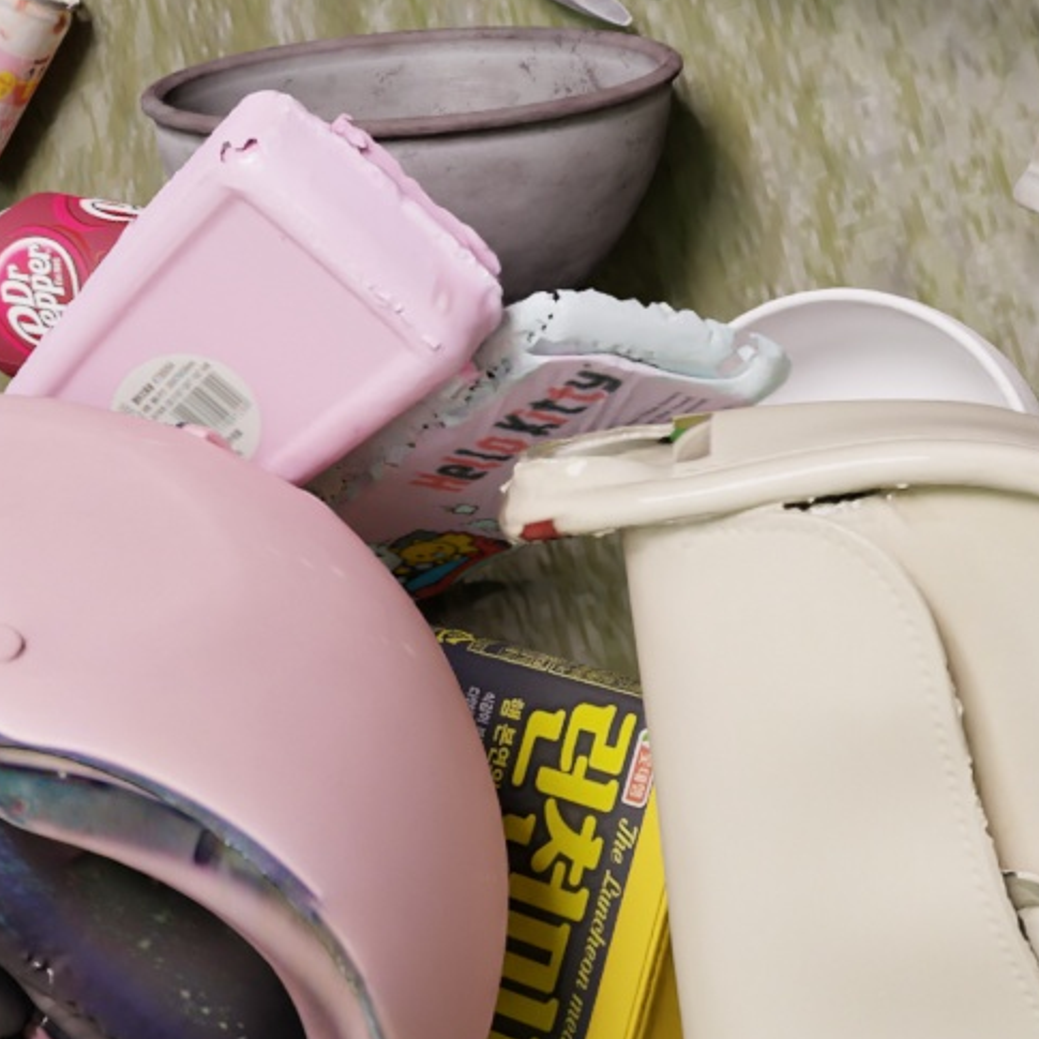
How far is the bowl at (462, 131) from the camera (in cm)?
54.0
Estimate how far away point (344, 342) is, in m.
0.471
